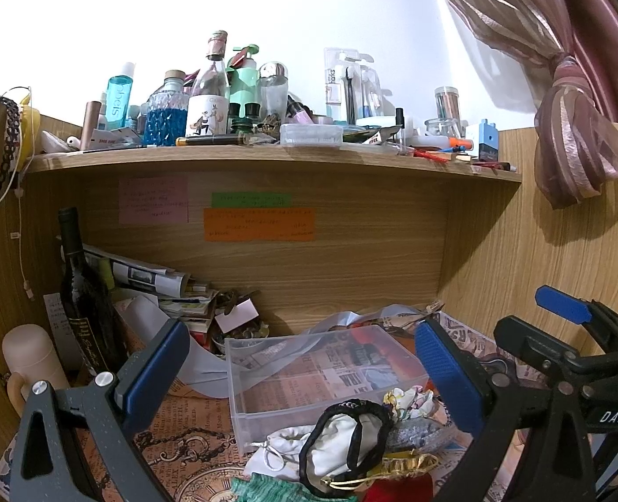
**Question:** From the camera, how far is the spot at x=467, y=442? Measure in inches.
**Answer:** Roughly 9 in.

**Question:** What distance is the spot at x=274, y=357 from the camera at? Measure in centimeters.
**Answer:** Roughly 44 cm.

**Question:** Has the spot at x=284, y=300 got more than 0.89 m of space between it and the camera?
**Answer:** No.

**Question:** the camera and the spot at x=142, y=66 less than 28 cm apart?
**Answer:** No.

